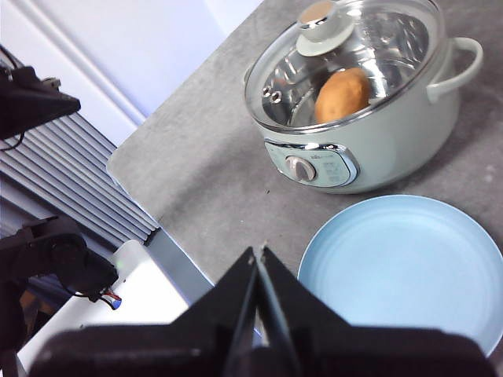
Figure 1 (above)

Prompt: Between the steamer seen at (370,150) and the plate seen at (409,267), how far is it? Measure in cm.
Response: Approximately 12.8cm

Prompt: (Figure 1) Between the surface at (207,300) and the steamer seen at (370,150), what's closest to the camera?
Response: The surface at (207,300)

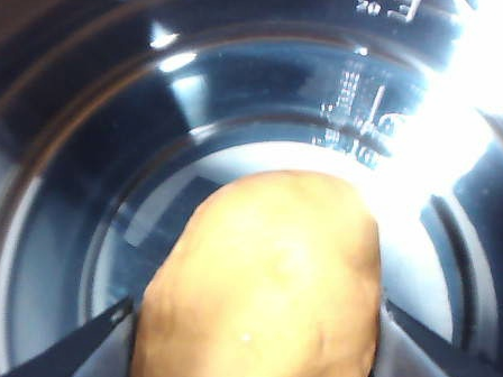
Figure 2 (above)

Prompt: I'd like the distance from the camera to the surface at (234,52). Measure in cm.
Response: Approximately 16.0cm

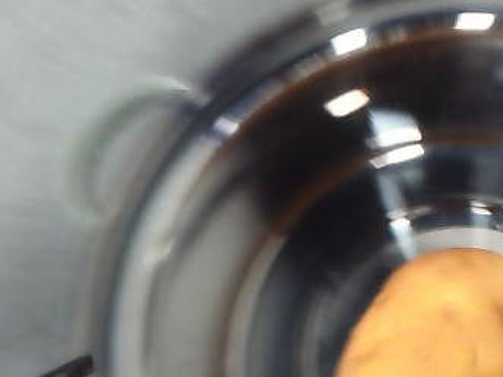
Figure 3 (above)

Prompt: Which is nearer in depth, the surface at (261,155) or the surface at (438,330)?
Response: The surface at (438,330)

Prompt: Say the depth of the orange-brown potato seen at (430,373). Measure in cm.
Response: Approximately 20.8cm

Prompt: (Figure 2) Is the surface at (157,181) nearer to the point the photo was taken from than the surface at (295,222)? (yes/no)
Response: No

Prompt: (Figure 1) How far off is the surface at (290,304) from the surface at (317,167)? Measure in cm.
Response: Approximately 32.1cm

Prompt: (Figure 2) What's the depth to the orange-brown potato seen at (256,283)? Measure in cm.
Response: Approximately 10.7cm

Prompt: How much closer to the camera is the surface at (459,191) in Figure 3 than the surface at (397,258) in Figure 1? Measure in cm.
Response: 9.5cm

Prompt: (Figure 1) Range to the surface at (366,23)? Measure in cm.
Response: Approximately 44.8cm

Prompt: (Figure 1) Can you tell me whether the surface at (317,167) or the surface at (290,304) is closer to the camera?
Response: The surface at (290,304)

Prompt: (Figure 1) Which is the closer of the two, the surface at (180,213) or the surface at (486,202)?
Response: The surface at (486,202)

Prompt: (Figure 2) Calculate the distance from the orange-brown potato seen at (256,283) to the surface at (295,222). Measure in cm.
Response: Approximately 1.7cm

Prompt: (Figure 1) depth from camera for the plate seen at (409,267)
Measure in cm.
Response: Approximately 37.1cm

